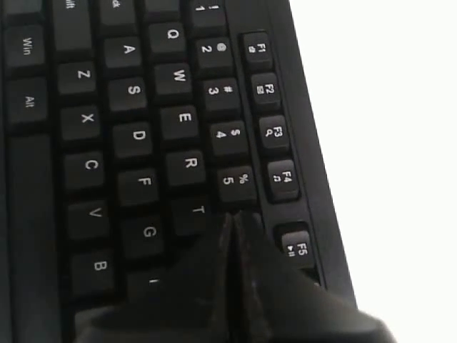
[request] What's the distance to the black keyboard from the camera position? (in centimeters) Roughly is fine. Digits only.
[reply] 14
